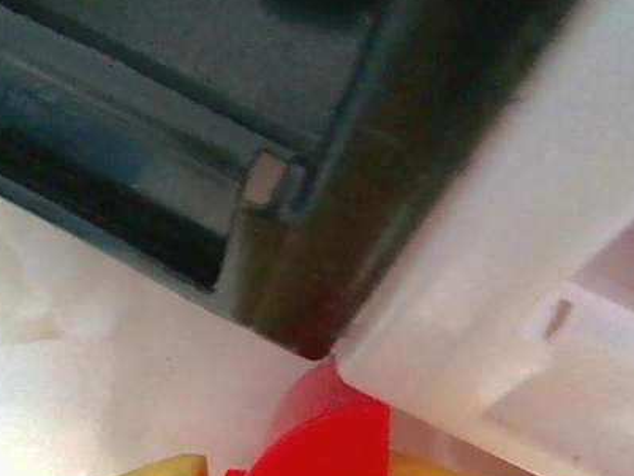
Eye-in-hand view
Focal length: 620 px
Report the point-to-point distance between the point at [195, 29] and the red brick at pixel [312, 472]. Use inches. Number only.
2.8
I'd like the distance from the camera to the red brick at pixel [312, 472]. Use inches. Number only.
2.9
I want to know how far the point at [207, 449] is from the camera. Use inches. Number only.
4.2
What is the distance between the camera and the point at [249, 75], in inches? Number only.
4.0
In this picture, how far from the camera is the point at [279, 90], in inches? Number only.
4.0
From where this photo was taken, how far away is the point at [226, 408], in inches? Number only.
4.2
